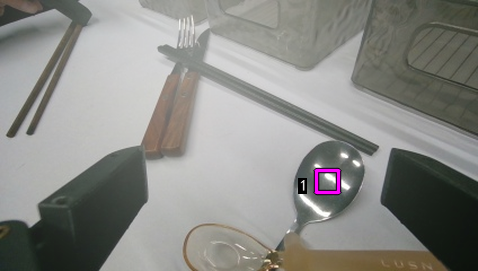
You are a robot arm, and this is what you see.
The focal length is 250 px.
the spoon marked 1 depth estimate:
0.141 metres.
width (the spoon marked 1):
0.034 metres.
